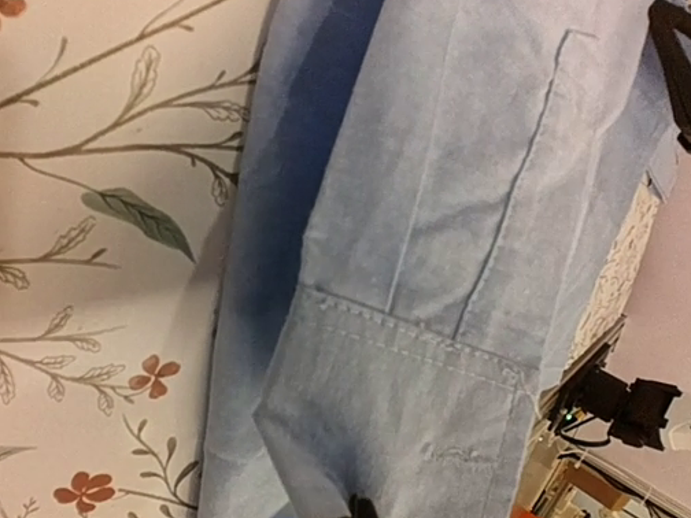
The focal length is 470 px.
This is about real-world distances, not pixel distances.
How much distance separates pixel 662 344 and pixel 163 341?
2.672 feet

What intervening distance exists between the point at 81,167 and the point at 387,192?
0.225ft

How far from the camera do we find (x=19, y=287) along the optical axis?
0.288 feet

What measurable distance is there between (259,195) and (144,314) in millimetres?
44

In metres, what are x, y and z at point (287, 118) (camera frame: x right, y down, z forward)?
(-0.015, -0.036, 0.117)

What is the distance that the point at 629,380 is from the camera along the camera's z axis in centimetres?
72.0

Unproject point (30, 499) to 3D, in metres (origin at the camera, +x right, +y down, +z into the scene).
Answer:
(-0.092, 0.069, 0.103)

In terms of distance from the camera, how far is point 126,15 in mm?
84

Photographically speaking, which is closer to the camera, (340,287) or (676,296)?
(340,287)

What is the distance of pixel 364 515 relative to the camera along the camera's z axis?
8.0 centimetres

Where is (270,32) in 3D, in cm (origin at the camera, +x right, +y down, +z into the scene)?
(-1.8, -5.6, 10.5)

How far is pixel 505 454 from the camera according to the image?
0.105 m

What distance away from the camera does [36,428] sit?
9.9 centimetres

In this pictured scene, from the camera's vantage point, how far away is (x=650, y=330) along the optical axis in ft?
2.228

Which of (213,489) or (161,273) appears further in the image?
(213,489)

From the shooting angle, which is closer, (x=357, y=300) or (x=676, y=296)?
(x=357, y=300)

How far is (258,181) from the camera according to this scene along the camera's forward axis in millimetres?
118

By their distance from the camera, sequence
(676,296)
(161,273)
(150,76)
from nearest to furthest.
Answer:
1. (150,76)
2. (161,273)
3. (676,296)

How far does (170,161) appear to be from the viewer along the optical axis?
105 millimetres

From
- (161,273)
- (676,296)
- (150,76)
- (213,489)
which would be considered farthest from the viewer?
(676,296)

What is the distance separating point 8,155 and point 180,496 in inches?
4.98

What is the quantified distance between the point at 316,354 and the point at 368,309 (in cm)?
1.5

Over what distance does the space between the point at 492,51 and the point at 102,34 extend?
0.308 feet
